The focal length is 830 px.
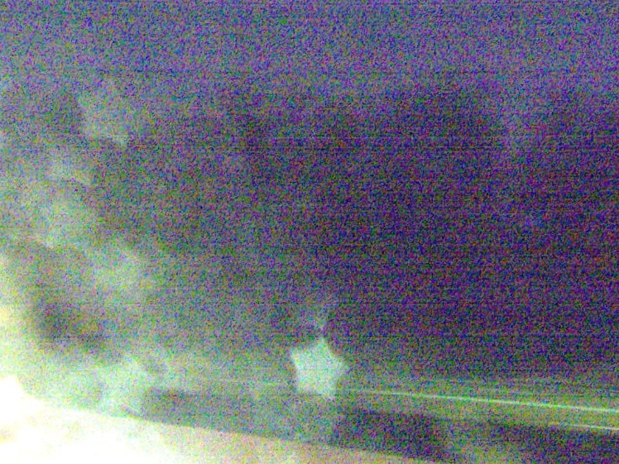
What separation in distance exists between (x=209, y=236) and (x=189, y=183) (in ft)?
17.0

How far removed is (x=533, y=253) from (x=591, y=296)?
3386mm

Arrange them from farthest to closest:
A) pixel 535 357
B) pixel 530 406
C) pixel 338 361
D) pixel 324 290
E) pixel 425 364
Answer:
pixel 324 290
pixel 338 361
pixel 425 364
pixel 535 357
pixel 530 406

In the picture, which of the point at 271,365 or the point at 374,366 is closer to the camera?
the point at 374,366

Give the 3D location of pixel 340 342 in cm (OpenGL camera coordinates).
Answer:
(171, -588, -4477)

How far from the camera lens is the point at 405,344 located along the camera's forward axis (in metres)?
41.7

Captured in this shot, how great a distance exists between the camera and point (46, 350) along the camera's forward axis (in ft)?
196

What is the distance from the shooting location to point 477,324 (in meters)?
40.2

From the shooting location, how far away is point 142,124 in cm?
256

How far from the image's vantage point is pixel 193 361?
50680mm

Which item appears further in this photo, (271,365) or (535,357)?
(271,365)

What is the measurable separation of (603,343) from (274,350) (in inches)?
762

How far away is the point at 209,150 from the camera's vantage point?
74.2 metres

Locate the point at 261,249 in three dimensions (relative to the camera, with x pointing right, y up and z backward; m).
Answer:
(-4.48, -1.68, -78.75)

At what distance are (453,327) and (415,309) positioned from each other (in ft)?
8.69

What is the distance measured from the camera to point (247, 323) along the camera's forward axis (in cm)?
5137

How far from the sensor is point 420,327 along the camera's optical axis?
42.5 meters

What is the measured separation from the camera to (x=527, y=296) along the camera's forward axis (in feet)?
125

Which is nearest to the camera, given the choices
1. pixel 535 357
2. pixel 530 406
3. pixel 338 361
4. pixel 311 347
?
pixel 530 406

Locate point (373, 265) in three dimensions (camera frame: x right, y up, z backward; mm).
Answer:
(3507, -1812, -44924)

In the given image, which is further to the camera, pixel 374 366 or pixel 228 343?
pixel 228 343

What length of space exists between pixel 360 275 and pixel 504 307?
31.1 feet

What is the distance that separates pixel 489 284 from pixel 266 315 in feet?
50.0
